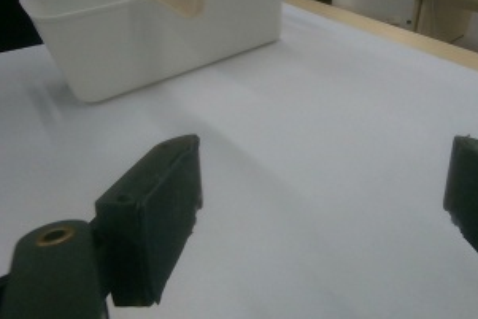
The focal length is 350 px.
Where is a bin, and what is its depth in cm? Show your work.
Position in the image: (153, 29)
Edge pixels: (47, 50), (280, 8)
Span in the image = √((280 − 47)² + (50 − 8)²) = 237 px
True span ≈ 25.6 cm
Depth = focal length × true span ÷ span in the image = 350 × 25.6 ÷ 237 = 37.8 cm
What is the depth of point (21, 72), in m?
0.41
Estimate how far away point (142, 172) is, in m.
0.07
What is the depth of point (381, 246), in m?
0.22
